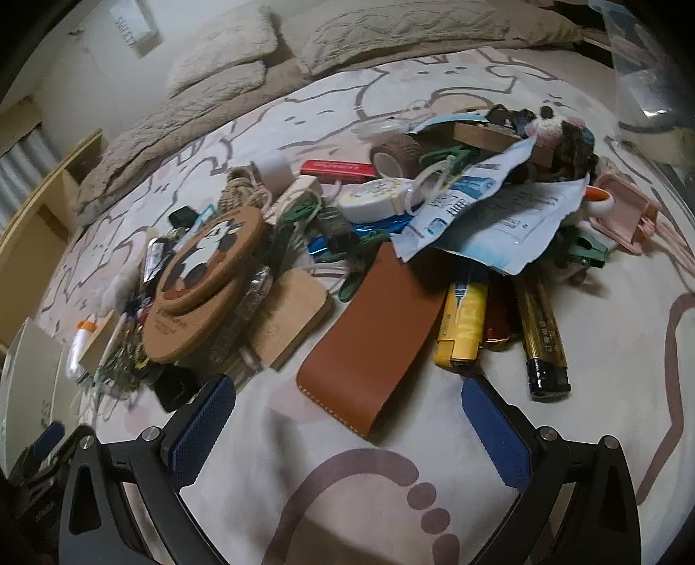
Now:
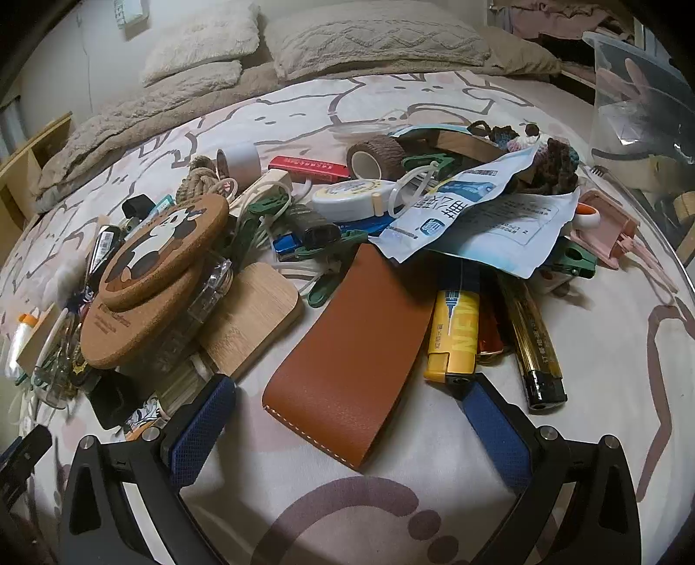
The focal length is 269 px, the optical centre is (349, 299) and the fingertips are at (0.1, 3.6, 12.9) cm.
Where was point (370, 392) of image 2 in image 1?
[379, 374]
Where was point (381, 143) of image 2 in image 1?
[397, 143]
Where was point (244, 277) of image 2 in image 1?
[282, 280]
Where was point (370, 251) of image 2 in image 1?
[389, 250]
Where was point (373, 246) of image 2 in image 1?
[391, 245]
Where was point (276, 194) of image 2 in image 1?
[307, 200]
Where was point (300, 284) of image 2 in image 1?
[331, 282]
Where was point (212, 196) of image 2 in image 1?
[249, 210]
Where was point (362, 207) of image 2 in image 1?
[384, 208]
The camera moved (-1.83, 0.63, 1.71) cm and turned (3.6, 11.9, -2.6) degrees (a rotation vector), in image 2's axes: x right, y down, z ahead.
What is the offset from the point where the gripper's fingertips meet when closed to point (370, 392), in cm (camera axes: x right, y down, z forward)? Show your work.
Match in image 1: (379, 374)
Lens distortion: small
Without the rotation = (379, 374) rotated by (-3.6, -11.9, 2.6) degrees = (319, 393)
Shift in x = 319 - 370 = -51 px
Pixels from centre = 319 - 349 = -30 px
Depth = (focal length * move right - pixels from centre * move ahead) / shift = (269 * (-1.83) - (-30) * 1.71) / (-51) = (-492.27 - (-51.3)) / (-51) = -440.97 / (-51) = 8.6 cm
Right of the camera = (x - centre x) * depth / focal length = (370 - 349) * 8.6 / 269 = 0.7 cm
Down from the camera = (y - centre y) * depth / focal length = (392 - 299) * 8.6 / 269 = 3.0 cm
Offset = (right, down, depth) - fingertips = (0.7, 3.0, 8.6) - (0.1, 3.6, 12.9) = (0.6, -0.6, -4.3) cm
Between the fingers? maybe
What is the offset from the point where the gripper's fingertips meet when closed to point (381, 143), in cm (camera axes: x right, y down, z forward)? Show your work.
Match in image 1: (397, 143)
Lens distortion: too large to triangulate
Depth ~ 16.5 cm
Right of the camera ~ 2.2 cm
Down from the camera ~ -11.0 cm
Offset = (right, down, depth) - fingertips = (2.2, -11.0, 16.5) - (0.1, 3.6, 12.9) = (2.1, -14.6, 3.6) cm
Between the fingers? no
